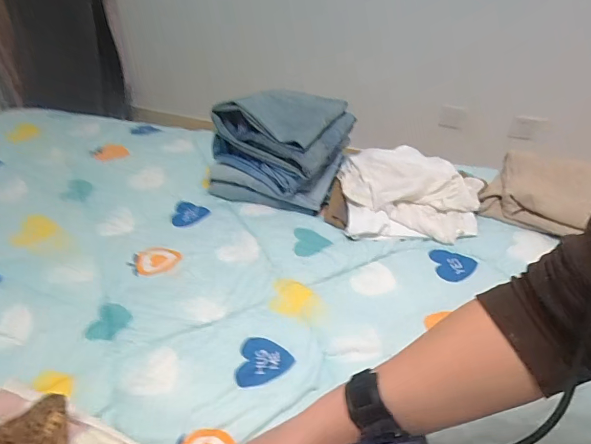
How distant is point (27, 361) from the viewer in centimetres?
59.3

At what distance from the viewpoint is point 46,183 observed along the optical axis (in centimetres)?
95.3

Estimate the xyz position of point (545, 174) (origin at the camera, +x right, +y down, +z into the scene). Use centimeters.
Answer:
(50.8, -9.7, 76.3)

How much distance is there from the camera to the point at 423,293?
0.694 metres

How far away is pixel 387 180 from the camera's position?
0.833 metres

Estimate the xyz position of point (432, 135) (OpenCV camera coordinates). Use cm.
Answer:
(55.0, -34.7, 151.2)

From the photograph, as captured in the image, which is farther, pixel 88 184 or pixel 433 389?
pixel 88 184

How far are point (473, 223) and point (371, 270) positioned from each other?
0.803 ft

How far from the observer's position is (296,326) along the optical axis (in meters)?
0.651

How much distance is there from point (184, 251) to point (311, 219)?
28.3cm

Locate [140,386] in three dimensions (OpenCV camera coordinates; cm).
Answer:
(-23.8, 25.3, 57.7)

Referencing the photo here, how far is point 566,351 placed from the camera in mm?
266

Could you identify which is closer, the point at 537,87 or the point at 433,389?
the point at 433,389

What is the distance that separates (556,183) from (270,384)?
0.667 metres

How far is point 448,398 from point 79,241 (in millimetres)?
791

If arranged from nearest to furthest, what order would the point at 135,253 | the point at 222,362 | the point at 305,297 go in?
the point at 222,362, the point at 305,297, the point at 135,253

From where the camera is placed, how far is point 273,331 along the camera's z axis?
2.107 ft

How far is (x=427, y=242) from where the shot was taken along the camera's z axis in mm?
788

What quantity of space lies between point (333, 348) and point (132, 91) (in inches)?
80.01

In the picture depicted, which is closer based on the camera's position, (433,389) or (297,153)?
(433,389)

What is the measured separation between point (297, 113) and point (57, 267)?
59.7 centimetres

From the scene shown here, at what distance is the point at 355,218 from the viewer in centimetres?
80.1

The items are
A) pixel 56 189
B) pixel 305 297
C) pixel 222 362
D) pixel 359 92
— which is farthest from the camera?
pixel 359 92
